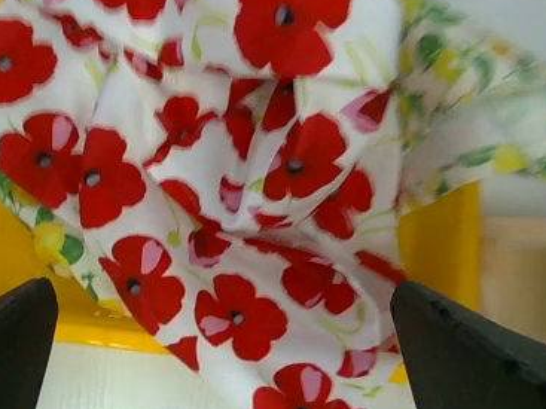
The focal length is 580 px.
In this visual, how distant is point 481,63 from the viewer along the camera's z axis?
341 mm

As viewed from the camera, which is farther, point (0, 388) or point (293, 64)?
point (293, 64)

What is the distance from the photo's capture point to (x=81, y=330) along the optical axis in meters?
0.341

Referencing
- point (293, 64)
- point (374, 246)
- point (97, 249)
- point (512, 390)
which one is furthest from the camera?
point (374, 246)

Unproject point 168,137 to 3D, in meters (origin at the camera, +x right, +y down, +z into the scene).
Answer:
(-0.067, -0.043, 0.371)

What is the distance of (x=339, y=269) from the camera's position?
357 mm

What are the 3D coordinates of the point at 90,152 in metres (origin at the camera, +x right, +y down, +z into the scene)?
(-0.112, -0.032, 0.348)

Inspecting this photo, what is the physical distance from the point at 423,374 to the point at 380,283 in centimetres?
25.6

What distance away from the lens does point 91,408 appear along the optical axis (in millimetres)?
384

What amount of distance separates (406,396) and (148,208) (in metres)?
0.224

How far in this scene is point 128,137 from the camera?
359 mm

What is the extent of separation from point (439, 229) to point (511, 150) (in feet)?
0.276

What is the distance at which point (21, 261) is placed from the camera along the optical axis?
397mm

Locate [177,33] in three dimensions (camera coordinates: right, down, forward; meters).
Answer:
(-0.056, -0.100, 0.340)

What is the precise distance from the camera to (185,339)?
32.7 centimetres

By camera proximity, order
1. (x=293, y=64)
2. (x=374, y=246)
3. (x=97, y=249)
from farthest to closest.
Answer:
1. (x=374, y=246)
2. (x=97, y=249)
3. (x=293, y=64)

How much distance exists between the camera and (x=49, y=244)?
0.354m

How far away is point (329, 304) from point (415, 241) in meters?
0.088

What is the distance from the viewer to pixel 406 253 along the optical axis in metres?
0.433

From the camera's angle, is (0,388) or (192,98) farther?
(192,98)

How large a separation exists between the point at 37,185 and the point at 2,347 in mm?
262

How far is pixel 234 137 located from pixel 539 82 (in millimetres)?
184

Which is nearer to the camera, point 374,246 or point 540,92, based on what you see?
point 540,92
